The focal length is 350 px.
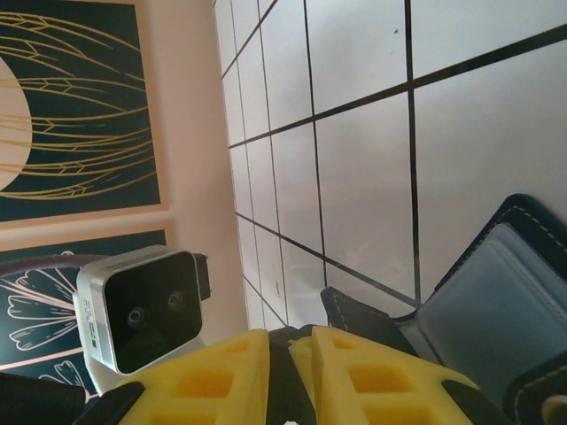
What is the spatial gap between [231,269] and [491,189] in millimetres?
522

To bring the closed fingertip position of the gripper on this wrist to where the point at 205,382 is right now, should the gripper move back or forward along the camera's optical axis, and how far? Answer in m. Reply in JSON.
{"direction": "back", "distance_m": 0.022}

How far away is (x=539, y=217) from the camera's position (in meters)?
0.10

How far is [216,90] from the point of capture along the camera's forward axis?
1.870ft

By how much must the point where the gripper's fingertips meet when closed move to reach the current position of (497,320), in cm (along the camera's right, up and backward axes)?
(7.2, -0.1, -2.7)

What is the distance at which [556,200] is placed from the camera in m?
0.10

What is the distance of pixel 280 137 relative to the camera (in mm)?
311

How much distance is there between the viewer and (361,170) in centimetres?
19.5

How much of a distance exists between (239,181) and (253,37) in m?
0.20

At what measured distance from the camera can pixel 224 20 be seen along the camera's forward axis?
0.45m

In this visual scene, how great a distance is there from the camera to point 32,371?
0.53m

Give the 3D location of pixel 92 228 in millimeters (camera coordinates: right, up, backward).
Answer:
(-297, -20, -541)

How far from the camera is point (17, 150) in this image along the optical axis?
49.9 cm

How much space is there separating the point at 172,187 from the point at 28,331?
0.31 m

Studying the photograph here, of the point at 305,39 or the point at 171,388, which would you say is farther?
the point at 305,39

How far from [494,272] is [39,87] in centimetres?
60.5

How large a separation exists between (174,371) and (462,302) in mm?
112

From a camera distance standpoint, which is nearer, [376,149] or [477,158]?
[477,158]

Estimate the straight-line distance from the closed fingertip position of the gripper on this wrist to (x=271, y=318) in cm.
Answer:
34.9

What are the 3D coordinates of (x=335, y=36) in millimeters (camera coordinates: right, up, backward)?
(30, 104, -201)

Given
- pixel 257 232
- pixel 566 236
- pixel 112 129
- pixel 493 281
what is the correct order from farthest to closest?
1. pixel 112 129
2. pixel 257 232
3. pixel 493 281
4. pixel 566 236

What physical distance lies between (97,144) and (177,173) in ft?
0.41

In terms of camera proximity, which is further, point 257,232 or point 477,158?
point 257,232

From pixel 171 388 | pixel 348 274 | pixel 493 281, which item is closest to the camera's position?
pixel 171 388

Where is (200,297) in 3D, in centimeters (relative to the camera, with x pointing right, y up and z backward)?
(-3.9, -3.8, -16.4)

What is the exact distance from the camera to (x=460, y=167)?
13.1 centimetres

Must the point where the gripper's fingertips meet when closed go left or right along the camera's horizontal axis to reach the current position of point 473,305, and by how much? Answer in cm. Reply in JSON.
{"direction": "right", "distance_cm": 6.9}
